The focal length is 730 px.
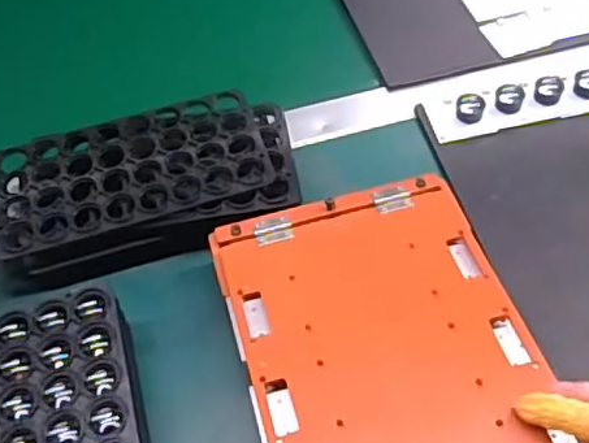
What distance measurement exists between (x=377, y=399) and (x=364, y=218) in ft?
0.404

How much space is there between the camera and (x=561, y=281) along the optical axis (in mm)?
521

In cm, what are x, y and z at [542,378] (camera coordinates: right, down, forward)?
(13.5, 8.4, 42.0)

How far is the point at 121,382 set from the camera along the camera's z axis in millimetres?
424

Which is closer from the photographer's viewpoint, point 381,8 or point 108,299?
point 108,299

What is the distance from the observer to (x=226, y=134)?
54.0 centimetres

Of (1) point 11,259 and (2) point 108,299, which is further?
(1) point 11,259

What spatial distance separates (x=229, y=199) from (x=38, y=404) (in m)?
0.178

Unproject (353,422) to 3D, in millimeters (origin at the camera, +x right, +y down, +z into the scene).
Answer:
(31, 106, 412)

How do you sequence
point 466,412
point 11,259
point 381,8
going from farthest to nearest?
point 381,8 > point 11,259 > point 466,412

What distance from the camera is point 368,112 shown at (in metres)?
0.597

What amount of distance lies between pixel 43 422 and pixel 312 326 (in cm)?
16.0

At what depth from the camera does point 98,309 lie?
0.452m

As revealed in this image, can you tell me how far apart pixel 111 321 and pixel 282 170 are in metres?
0.158

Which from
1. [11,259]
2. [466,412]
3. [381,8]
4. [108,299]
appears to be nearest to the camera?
[466,412]

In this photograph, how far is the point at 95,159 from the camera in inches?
20.93

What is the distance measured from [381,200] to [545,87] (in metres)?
0.190

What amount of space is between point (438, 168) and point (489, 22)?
0.173 m

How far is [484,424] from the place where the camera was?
1.334 ft

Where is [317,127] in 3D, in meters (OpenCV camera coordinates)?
(0.019, -0.078, 0.594)

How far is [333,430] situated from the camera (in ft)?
1.346

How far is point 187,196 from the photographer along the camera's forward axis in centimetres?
51.2

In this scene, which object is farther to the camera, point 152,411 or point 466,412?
point 152,411
